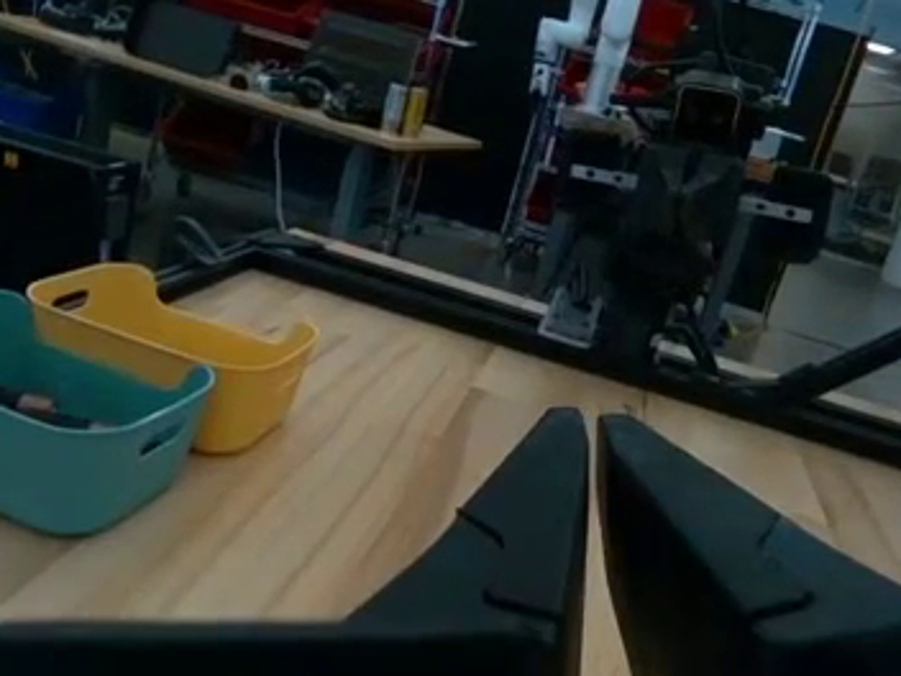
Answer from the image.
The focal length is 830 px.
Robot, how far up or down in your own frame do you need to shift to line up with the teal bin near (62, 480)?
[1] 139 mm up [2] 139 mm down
2
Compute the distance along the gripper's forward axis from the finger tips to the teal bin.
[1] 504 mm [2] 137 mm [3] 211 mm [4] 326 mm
3
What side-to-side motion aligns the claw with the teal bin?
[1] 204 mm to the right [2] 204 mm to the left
2
